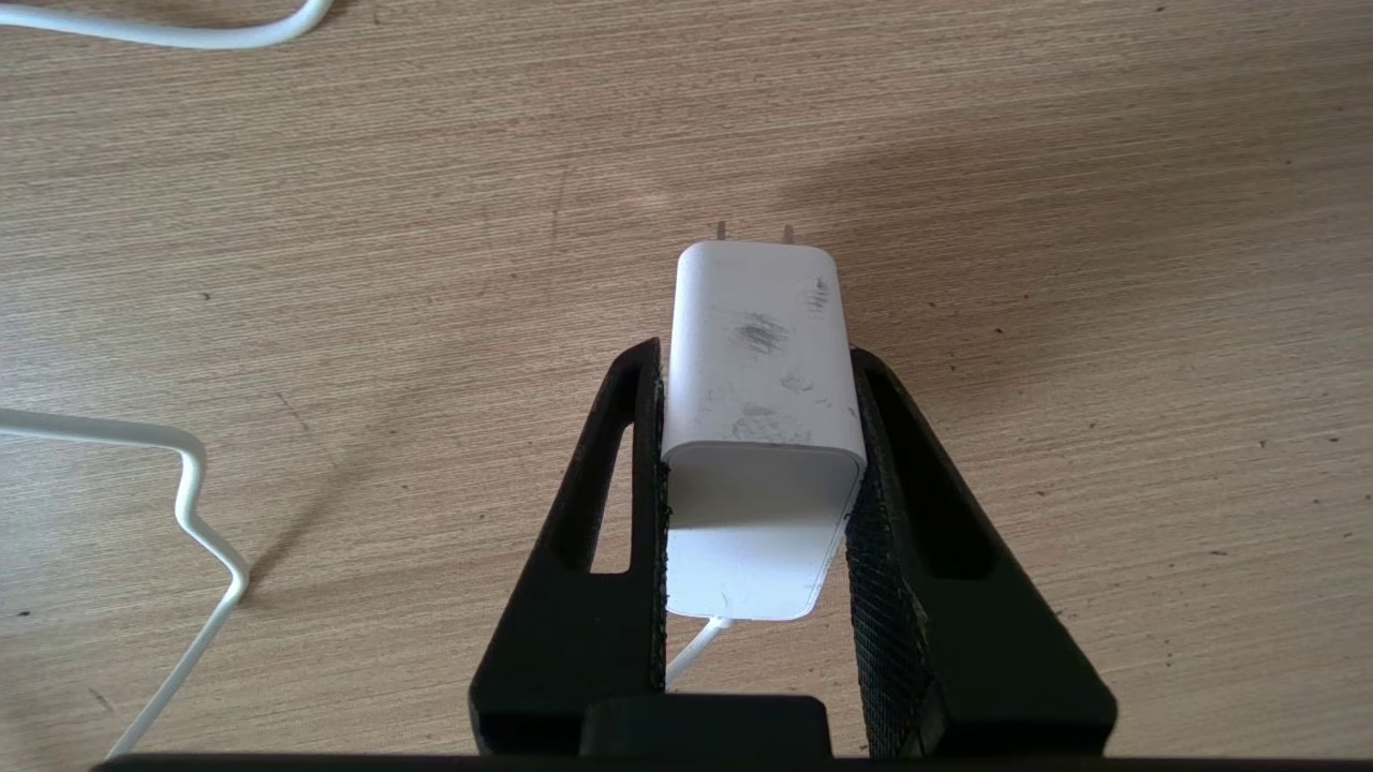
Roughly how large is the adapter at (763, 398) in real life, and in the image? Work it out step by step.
True size ≈ 7.2 cm
Edge pixels: (763, 242), (763, 620)
Size in pixels = 620 - 242 = 378 px
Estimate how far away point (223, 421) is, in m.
0.152
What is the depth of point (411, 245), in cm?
13.9
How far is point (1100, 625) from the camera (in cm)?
20.8
